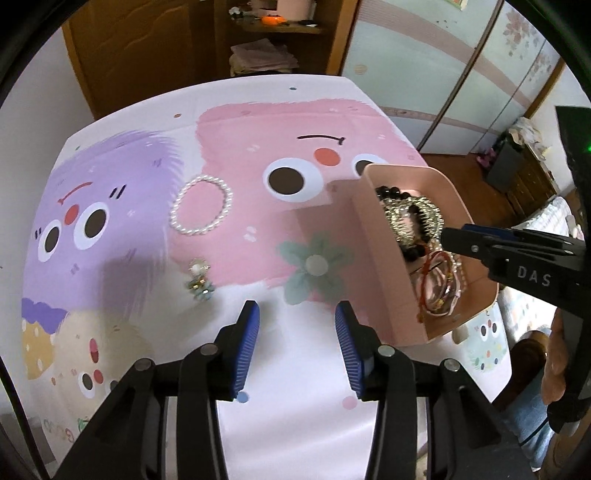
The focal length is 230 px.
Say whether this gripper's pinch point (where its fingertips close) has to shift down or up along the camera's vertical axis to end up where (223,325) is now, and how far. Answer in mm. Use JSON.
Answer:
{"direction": "down", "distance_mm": 28}

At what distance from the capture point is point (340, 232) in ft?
0.750

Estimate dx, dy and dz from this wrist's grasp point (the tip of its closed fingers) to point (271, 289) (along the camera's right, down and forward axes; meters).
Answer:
(-0.019, -0.001, 0.066)

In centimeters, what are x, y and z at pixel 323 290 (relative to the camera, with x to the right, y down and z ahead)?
(2.6, 3.5, 20.2)

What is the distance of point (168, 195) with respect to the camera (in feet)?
0.737

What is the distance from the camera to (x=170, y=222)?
0.687 feet

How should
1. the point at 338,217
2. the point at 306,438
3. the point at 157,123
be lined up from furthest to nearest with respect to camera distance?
1. the point at 157,123
2. the point at 338,217
3. the point at 306,438

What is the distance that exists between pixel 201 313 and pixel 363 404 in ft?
0.537

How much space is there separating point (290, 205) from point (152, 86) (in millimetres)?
1397

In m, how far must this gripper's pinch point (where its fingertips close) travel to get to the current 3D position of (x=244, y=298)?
0.074

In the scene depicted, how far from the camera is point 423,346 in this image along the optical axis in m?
0.186

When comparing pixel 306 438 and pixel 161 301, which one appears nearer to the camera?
pixel 306 438

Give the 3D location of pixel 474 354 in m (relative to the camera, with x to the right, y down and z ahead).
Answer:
(0.209, 0.120, 0.180)

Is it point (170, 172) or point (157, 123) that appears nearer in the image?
point (170, 172)

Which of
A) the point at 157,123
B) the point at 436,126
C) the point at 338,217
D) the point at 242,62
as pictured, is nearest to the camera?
the point at 338,217

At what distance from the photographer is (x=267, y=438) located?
0.141 m

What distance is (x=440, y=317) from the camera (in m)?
0.188

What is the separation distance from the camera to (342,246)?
22.2cm

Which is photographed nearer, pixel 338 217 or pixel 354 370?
pixel 354 370

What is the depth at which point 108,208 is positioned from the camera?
0.210 m

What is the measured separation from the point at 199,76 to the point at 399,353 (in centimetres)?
151.8

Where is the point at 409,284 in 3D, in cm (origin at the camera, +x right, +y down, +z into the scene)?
(9.0, 2.7, 16.0)

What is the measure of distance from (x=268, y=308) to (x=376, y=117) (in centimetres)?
36.4

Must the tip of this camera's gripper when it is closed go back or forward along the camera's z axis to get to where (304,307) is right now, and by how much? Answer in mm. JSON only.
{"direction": "forward", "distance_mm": 63}

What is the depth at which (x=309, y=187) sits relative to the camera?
0.815ft

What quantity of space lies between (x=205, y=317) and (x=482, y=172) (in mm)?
2336

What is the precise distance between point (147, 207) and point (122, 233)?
0.134ft
